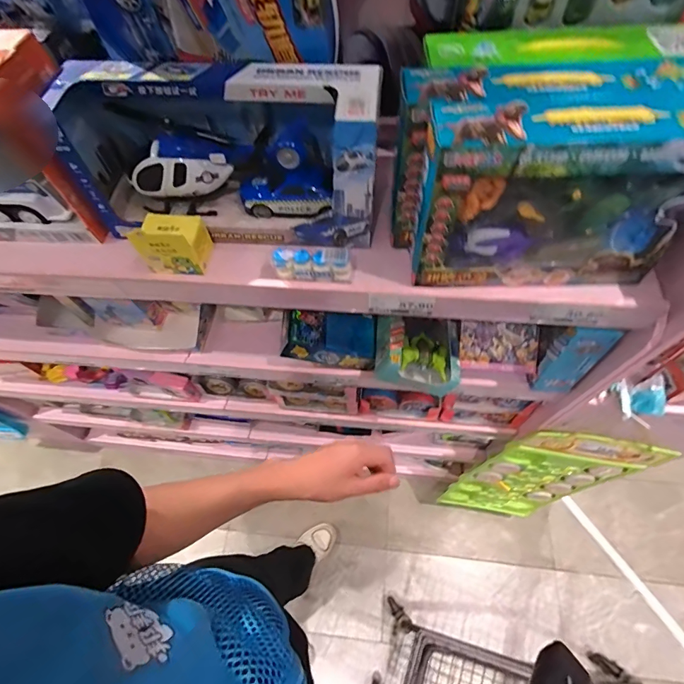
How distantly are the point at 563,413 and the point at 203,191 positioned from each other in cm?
76.9

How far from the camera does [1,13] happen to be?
1.786ft

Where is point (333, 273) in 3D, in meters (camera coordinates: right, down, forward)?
(-0.012, -0.093, 0.534)

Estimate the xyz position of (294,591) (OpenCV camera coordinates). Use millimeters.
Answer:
(-150, 787, 1239)

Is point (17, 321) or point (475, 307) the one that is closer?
point (475, 307)

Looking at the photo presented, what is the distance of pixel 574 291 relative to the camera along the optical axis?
0.521 meters

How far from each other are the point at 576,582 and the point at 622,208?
4.860ft

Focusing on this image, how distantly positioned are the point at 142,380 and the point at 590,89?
3.576 feet

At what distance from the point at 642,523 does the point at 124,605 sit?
1786 millimetres

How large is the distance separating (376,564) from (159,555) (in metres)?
1.201

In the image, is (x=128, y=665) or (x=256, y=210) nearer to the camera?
(x=128, y=665)

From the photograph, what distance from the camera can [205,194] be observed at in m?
0.571

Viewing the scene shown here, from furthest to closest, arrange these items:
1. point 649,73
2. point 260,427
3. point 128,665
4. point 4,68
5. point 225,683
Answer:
point 260,427, point 4,68, point 649,73, point 225,683, point 128,665

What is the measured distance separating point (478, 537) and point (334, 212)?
4.621 feet

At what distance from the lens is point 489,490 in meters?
1.270

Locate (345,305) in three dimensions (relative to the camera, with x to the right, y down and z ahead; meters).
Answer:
(0.005, -0.053, 0.570)

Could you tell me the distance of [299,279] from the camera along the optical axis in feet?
1.779

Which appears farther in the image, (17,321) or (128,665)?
(17,321)

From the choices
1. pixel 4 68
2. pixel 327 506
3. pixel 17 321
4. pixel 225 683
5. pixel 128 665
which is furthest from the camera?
pixel 327 506

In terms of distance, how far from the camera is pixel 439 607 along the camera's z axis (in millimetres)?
1356

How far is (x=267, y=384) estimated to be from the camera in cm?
92.2

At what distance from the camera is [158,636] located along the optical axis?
295mm

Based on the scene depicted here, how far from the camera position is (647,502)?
1.464 m
